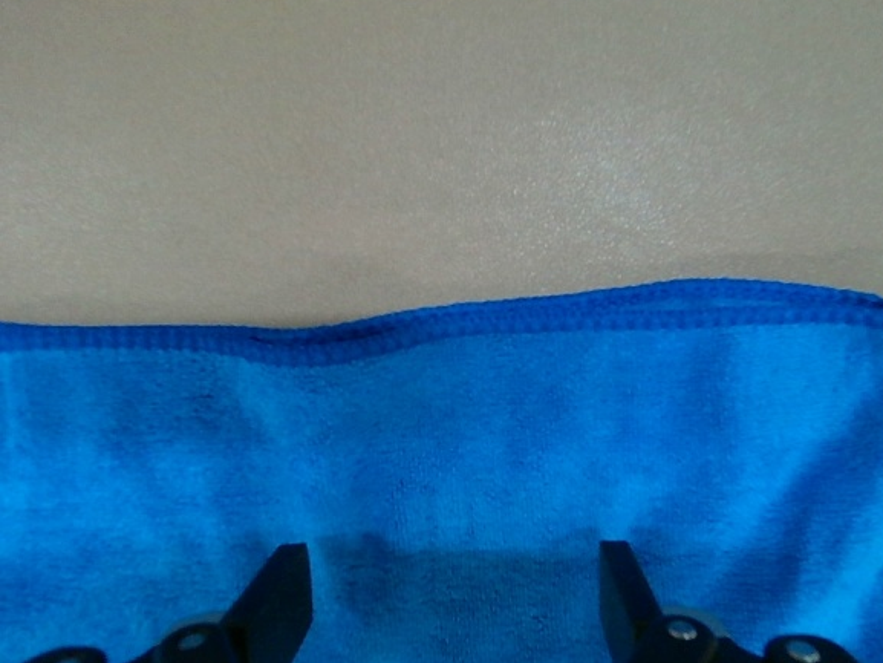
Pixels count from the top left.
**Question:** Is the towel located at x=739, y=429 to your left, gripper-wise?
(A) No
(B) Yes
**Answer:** (A)

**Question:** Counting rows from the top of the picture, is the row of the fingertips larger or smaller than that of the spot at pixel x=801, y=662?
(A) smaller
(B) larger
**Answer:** (A)

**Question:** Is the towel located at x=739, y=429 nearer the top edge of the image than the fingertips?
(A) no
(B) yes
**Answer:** (B)

